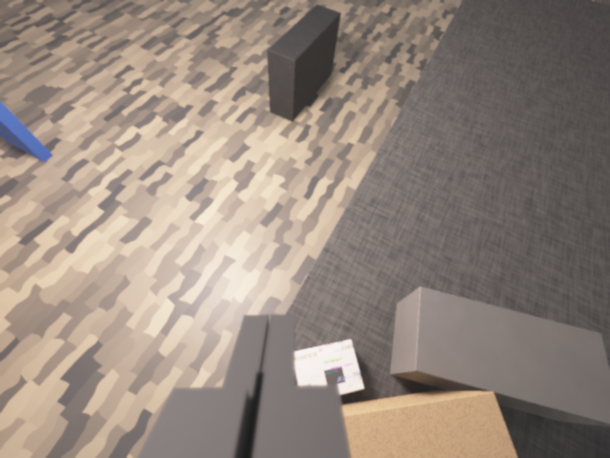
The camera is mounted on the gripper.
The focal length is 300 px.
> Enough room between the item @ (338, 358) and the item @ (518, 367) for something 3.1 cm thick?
yes
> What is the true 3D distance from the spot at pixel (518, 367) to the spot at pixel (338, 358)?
22.0 cm
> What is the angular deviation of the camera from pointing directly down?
29 deg
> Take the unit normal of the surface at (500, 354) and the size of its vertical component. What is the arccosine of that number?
0 deg
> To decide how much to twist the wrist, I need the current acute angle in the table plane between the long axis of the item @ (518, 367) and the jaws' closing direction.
15 deg
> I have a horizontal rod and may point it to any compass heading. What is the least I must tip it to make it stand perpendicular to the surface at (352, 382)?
90 deg
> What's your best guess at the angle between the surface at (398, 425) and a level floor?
0 deg
